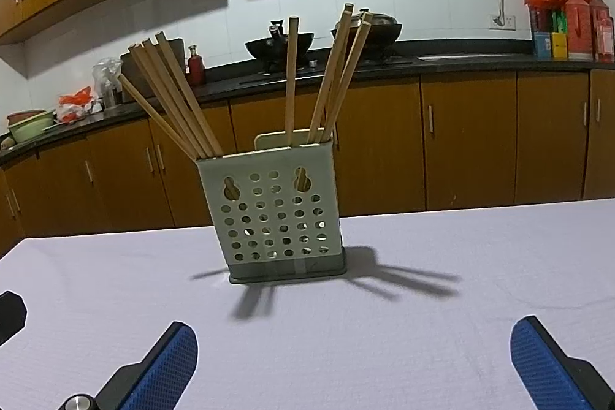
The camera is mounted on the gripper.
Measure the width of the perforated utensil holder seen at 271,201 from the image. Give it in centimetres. 13 cm
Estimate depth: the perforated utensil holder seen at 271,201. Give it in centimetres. 37 cm
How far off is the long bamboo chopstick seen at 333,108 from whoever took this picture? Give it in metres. 0.33 m
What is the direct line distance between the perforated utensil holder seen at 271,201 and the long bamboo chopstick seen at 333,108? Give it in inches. 4 in
